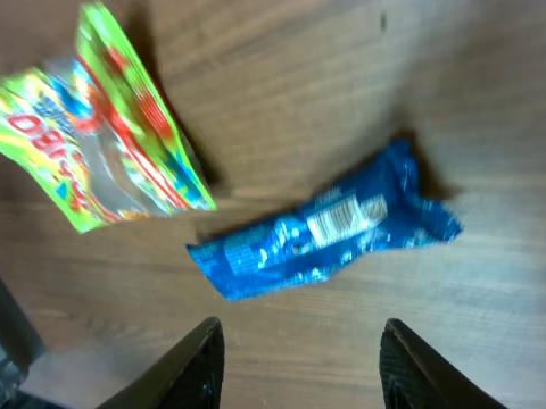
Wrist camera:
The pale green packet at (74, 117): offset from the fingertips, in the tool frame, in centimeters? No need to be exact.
left: 14 centimeters, up: 3 centimeters, forward: 15 centimeters
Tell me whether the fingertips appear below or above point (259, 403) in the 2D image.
above
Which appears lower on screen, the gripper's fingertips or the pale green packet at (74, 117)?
the gripper's fingertips
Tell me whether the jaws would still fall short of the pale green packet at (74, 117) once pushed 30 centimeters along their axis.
no
